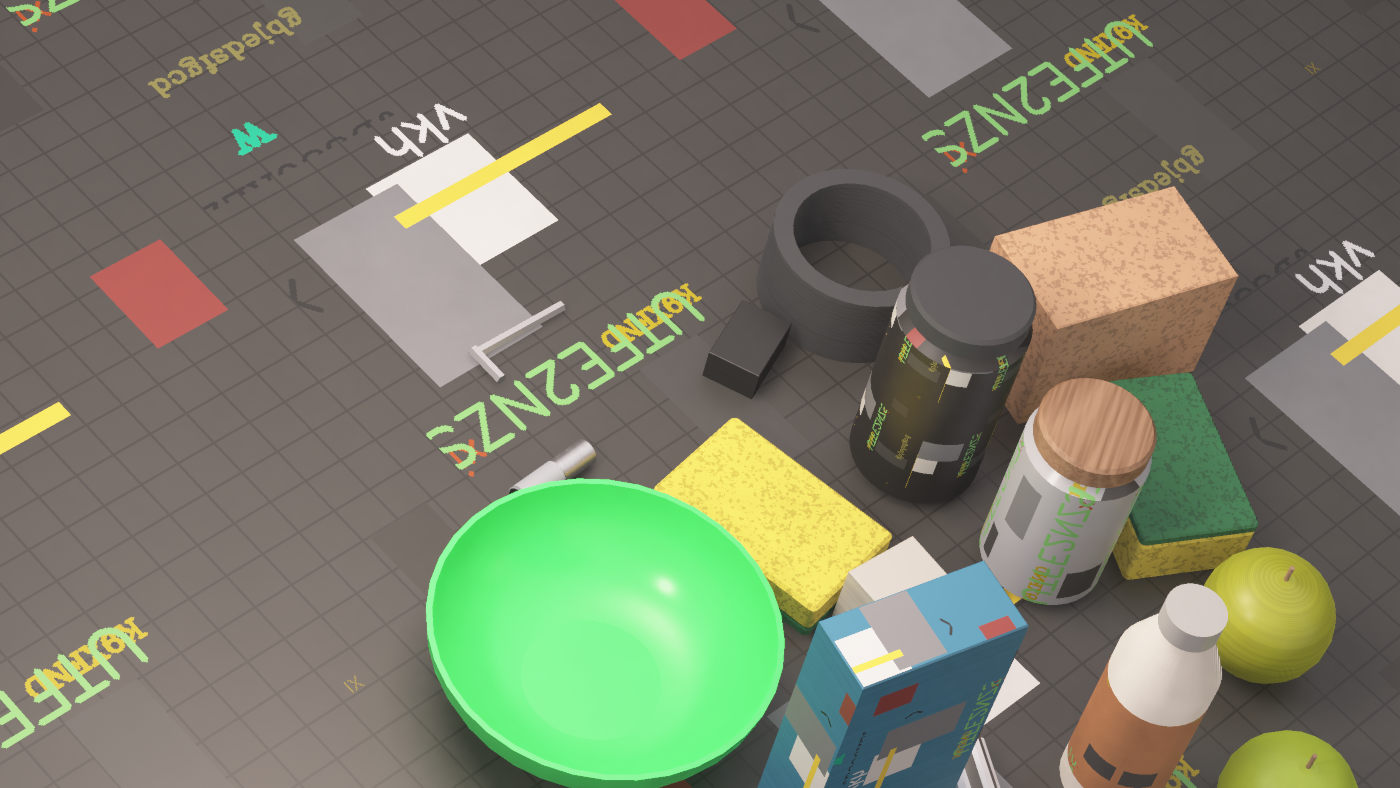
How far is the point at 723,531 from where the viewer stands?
1.668 meters

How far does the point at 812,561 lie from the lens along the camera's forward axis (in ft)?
5.582

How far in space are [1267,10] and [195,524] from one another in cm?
76.5

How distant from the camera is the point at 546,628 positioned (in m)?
1.672

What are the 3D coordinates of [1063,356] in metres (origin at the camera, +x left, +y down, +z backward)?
(-0.191, -0.020, -1.777)

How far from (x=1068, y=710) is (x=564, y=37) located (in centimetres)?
50.3

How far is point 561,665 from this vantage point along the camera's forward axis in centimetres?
166.0

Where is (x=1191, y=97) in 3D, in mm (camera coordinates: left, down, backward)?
(-290, -175, -1995)

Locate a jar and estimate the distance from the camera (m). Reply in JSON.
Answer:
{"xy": [943, 374], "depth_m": 1.680}

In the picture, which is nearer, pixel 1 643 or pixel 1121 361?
pixel 1 643

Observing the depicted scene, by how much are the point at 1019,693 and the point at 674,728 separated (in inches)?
7.22

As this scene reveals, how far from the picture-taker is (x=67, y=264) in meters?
1.764

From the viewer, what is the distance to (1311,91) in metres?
2.017

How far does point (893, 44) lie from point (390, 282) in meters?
0.362

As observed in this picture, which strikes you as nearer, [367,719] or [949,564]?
[367,719]

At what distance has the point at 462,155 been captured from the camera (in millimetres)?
1861

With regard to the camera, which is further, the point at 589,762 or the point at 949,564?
the point at 949,564

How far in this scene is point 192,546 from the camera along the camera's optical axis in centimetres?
166.9
